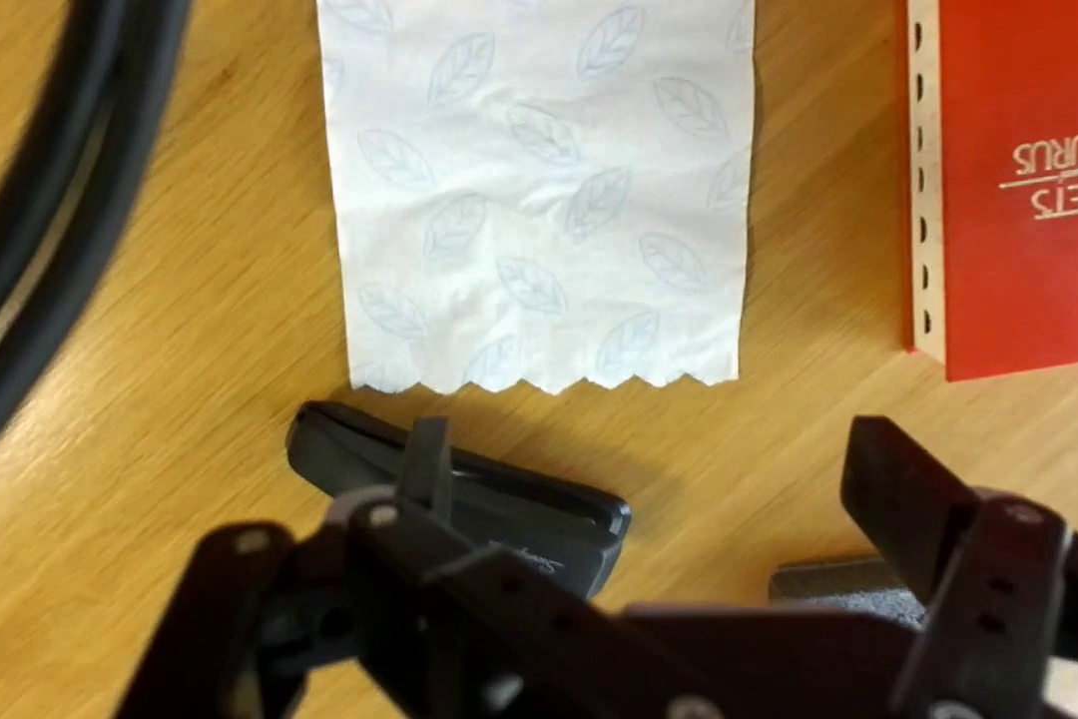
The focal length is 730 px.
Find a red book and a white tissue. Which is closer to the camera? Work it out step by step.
Red book: at (1022, 101), depth: about 29.7 cm
White tissue: at (543, 118), depth: about 33.6 cm
Depths: 29.7 < 33.6
Closer to the camera: red book
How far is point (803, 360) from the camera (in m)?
0.366
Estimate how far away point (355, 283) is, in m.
0.350
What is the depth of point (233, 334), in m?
0.355
